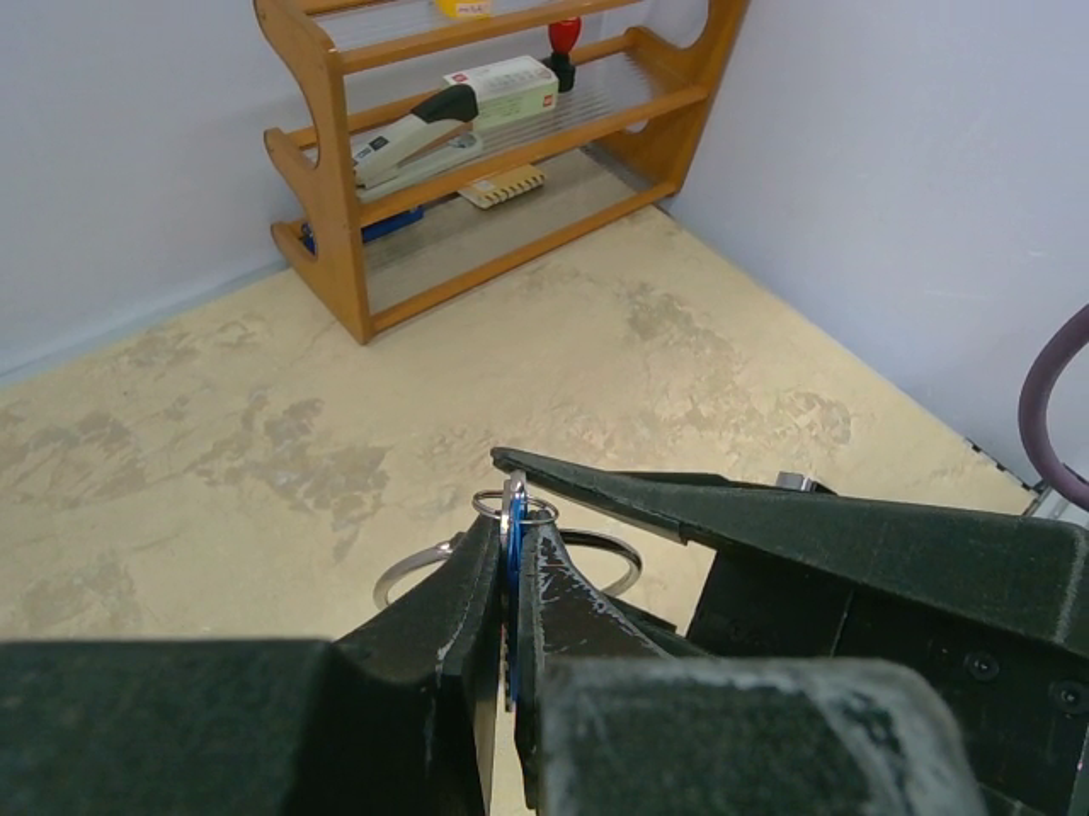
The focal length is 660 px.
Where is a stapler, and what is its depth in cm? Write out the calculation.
Pixel: (433, 140)
Edges: (405, 116), (432, 176)
Apparent span = √((432 − 405)² + (176 − 116)²) = 66 px
Actual span ≈ 5.7 cm
Depth = focal length × actual span / apparent span = 660 × 5.7 / 66 = 57.0 cm
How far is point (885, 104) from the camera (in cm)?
65.4
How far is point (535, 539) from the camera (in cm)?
12.1
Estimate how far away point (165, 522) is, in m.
0.553
